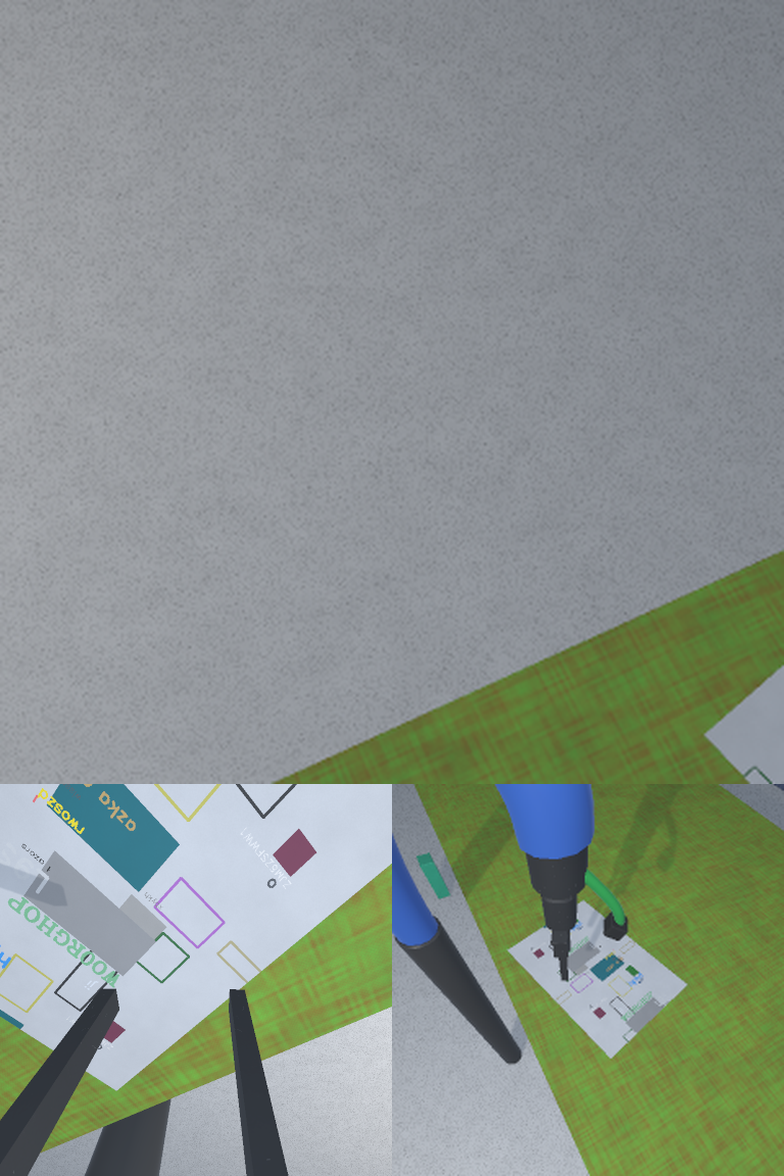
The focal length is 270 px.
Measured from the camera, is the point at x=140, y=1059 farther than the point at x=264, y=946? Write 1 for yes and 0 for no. 1
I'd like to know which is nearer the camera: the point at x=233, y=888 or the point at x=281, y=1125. The point at x=233, y=888.
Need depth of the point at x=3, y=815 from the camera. 0.152 m.
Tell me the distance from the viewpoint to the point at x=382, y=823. 0.143 m.
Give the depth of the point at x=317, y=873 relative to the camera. 0.155 m.
